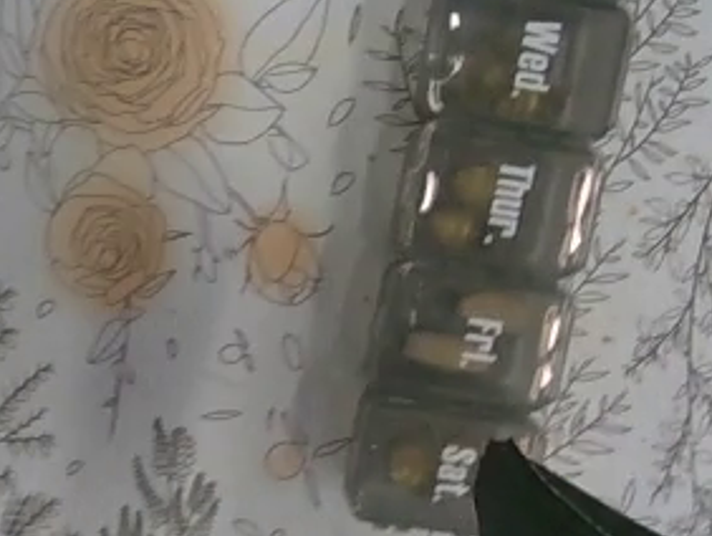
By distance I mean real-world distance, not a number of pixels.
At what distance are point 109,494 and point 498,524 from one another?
0.380 feet

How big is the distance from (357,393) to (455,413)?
0.027 metres

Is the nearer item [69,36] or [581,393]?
[69,36]

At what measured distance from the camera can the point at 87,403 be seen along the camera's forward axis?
0.219 meters

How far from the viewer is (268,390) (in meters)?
0.226

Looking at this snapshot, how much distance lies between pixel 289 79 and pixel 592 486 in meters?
0.120

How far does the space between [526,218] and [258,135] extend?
60 mm

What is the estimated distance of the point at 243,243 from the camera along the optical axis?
0.221m

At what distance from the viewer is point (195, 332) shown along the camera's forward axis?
8.73 inches

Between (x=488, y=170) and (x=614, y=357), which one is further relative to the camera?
(x=614, y=357)

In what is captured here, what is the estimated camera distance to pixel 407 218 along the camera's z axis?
0.682 feet

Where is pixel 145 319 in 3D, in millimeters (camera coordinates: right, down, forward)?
(-47, 12, 219)

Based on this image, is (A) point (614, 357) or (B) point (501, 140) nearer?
(B) point (501, 140)

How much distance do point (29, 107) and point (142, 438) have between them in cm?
7.8

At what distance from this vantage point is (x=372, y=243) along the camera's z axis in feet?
0.744

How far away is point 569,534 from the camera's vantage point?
0.110 meters

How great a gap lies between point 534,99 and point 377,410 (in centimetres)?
7.0

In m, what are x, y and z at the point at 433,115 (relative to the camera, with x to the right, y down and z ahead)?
(0.015, -0.031, 0.206)

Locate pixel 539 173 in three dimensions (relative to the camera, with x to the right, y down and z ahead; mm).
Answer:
(36, -19, 207)

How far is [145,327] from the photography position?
0.219m

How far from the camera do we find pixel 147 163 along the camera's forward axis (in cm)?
21.5
